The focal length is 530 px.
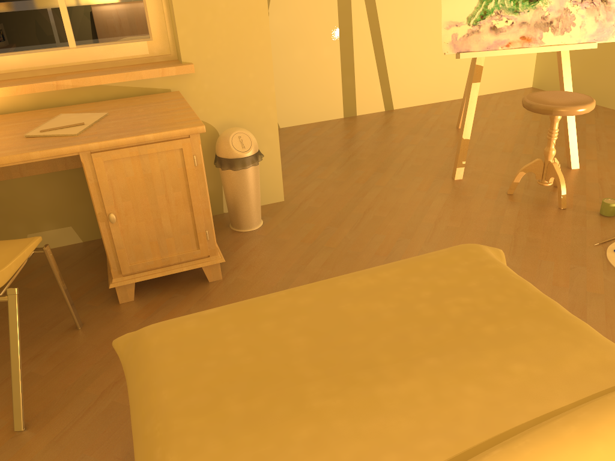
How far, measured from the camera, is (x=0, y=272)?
1.69 metres

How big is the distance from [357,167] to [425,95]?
165cm

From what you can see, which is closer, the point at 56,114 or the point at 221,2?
the point at 56,114

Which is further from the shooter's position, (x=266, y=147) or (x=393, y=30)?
(x=393, y=30)

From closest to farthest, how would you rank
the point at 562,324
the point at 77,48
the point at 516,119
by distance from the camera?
the point at 562,324, the point at 77,48, the point at 516,119

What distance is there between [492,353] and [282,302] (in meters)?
0.57

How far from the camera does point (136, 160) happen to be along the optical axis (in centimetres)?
205

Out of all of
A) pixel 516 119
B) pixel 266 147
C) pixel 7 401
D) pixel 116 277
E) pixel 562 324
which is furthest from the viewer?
pixel 516 119

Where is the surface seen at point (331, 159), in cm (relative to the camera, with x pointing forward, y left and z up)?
(370, -17, 49)

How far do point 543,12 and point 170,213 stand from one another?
2336mm

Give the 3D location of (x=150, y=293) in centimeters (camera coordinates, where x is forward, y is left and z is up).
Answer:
(235, 69, -28)

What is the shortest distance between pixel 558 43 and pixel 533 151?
2.64 feet

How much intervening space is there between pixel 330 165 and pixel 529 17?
1.46m

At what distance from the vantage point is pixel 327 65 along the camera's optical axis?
4.35 m

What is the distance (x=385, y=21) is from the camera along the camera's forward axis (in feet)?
14.3

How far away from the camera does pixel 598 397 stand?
113cm

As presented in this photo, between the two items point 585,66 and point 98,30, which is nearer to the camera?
point 98,30

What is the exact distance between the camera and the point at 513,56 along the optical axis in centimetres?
494

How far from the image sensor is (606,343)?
127cm

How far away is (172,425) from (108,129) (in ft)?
4.42

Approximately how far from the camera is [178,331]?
1410mm

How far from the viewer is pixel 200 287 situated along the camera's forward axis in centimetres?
237

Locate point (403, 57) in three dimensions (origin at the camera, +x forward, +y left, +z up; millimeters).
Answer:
(4554, -819, 1482)
